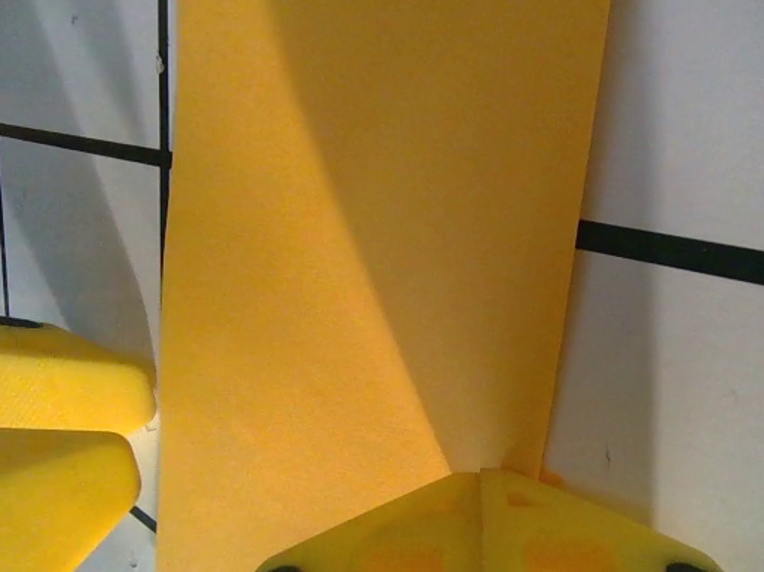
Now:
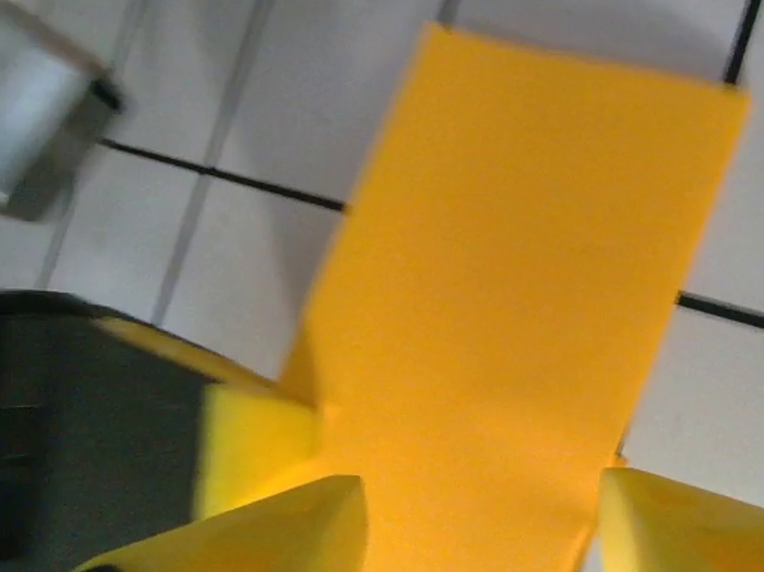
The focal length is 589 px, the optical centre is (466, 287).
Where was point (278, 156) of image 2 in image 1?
[50, 91]
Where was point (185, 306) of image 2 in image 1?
[25, 311]
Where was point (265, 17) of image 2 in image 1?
out of view
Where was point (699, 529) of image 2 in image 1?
on the gripper
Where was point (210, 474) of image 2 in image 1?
out of view
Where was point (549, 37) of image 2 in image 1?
out of view
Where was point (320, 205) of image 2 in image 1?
[105, 154]
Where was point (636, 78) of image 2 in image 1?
out of view
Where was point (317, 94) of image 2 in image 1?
out of view
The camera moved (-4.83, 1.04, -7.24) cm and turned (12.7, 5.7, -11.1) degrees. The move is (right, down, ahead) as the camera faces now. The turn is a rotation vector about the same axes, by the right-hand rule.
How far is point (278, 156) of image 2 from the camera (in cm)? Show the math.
Match in image 1: (50, 91)
Lens distortion: small
Corrected for the turn = (50, 91) rotated by (-12.7, -5.7, 11.1) degrees = (21, 137)
Disparity in x = 21 − 278 = -257 px
Pixels from centre = 21 − 466 = -445 px
Depth = (focal length × move right − pixels from centre × move ahead) / disparity = (589 × (-4.83) − (-445) × (-7.24)) / (-257) = (-2844.87 − 3221.8) / (-257) = -6066.67 / (-257) = 23.6 cm
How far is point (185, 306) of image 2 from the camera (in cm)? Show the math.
Match in image 1: (25, 311)
Lens distortion: small
Corrected for the turn = (25, 311) rotated by (-12.7, -5.7, 11.1) degrees = (-93, 350)
Disparity in x = -93 − 185 = -278 px
Pixels from centre = -93 − 466 = -559 px
Depth = (focal length × move right − pixels from centre × move ahead) / disparity = (589 × (-4.83) − (-559) × (-7.24)) / (-278) = (-2844.87 − 4047.16) / (-278) = -6892.03 / (-278) = 24.8 cm
